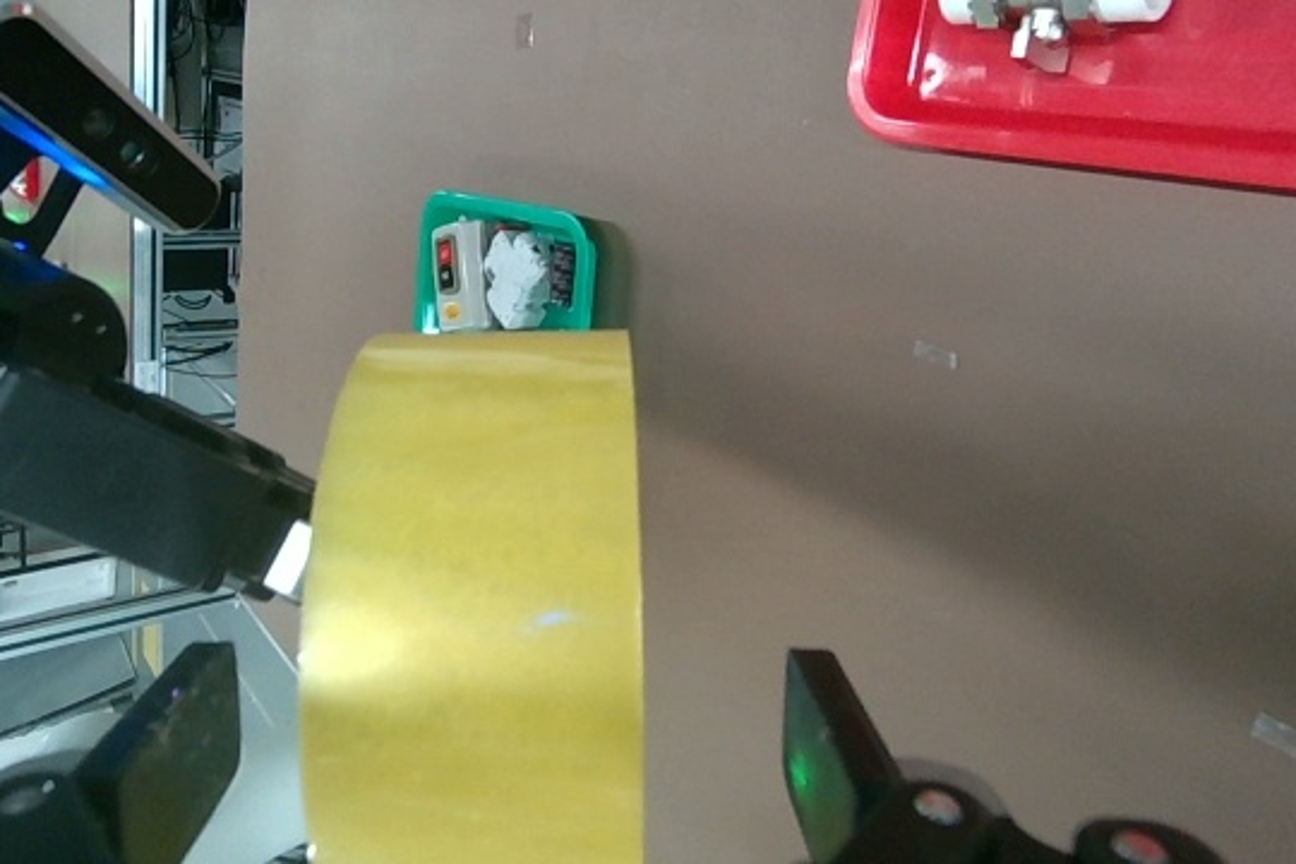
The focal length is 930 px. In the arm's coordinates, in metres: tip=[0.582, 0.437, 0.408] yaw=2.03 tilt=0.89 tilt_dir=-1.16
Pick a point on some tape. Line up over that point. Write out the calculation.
Tape: pixel (471, 728)
Where the gripper would land: (1251, 407)
Gap right in the image ≈ -0.049 m
Gap up in the image ≈ -0.037 m
Image right, in the arm's axes = (cos(yaw), sin(yaw)) = (cos(2.03), sin(2.03)) = (-0.443, 0.896)
Image up, in the arm's axes = (-sin(yaw), cos(yaw)) = (-0.896, -0.443)
Move = gap right × image right + gap up × image up = -0.049 × (-0.443, 0.896) + (-0.037) × (-0.896, -0.443) = (0.055, -0.028) m
Goal = tip + move = (0.582, 0.437) + (0.055, -0.028) = (0.637, 0.409) m
Distance to move = √(0.055² + (-0.028)²) = 0.062 m
Lined up already (within 0.02 m)? 0.062 ≥ 0.02, so no
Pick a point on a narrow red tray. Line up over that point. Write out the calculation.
Narrow red tray: pixel (1225, 92)
Where the gripper would land: (1251, 407)
Gap right in the image ≈ -0.015 m
Gap up in the image ≈ 0.146 m
Image right, in the arm's axes = (cos(yaw), sin(yaw)) = (cos(2.03), sin(2.03)) = (-0.443, 0.896)
Image up, in the arm's axes = (-sin(yaw), cos(yaw)) = (-0.896, -0.443)
Move = gap right × image right + gap up × image up = -0.015 × (-0.443, 0.896) + 0.146 × (-0.896, -0.443) = (-0.124, -0.078) m
Goal = tip + move = (0.582, 0.437) + (-0.124, -0.078) = (0.458, 0.359) m
Distance to move = √((-0.124)² + (-0.078)²) = 0.146 m
Lined up already (within 0.02 m)? 0.146 ≥ 0.02, so no
